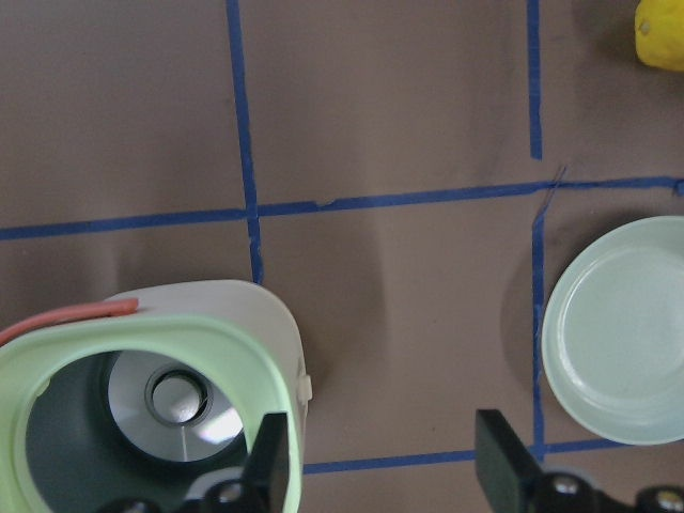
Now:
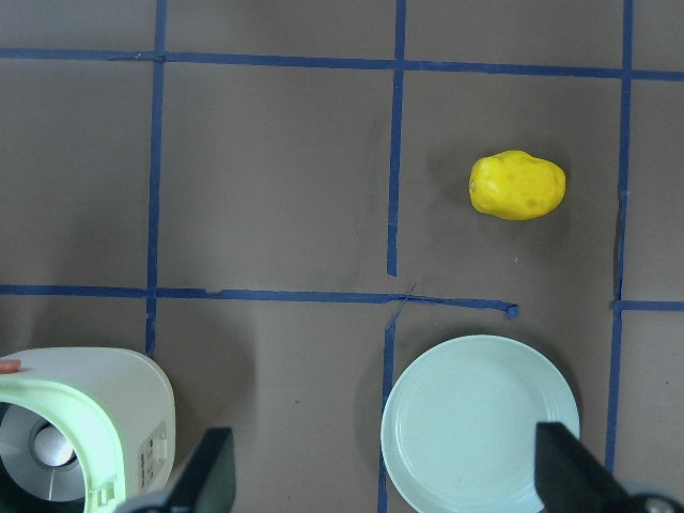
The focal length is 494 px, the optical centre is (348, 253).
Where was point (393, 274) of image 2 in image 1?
[538, 157]
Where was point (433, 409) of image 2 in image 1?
[595, 313]
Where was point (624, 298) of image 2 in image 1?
out of view
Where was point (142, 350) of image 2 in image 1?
[251, 280]
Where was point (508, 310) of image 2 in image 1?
[677, 186]
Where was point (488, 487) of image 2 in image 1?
[662, 393]
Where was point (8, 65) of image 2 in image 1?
out of view
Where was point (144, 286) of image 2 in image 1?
[242, 206]
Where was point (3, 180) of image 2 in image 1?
[53, 94]
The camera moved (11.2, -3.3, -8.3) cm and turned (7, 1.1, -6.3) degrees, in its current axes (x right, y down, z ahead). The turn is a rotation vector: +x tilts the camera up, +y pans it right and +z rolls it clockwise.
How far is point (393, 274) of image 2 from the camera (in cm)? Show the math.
In image 1: (538, 157)
Lens distortion: small
With the camera's turn undone = (538, 157) rotated by (-7, -1.1, 6.3) degrees = (531, 239)
Shift in x = 531 − 393 = 138 px
Pixels from centre = 531 − 348 = 183 px
Depth = (focal length × move right − pixels from centre × move ahead) / shift = (494 × 11.2 − 183 × (-8.3)) / 138 = (5532.8 − (-1518.9)) / 138 = 7051.7 / 138 = 51.1 cm
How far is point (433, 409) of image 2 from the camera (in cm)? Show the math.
In image 1: (595, 313)
Lens distortion: small
With the camera's turn undone = (595, 313) rotated by (-7, -1.1, 6.3) degrees = (578, 401)
Shift in x = 578 − 433 = 145 px
Pixels from centre = 578 − 348 = 230 px
Depth = (focal length × move right − pixels from centre × move ahead) / shift = (494 × 11.2 − 230 × (-8.3)) / 145 = (5532.8 − (-1909)) / 145 = 7441.8 / 145 = 51.3 cm
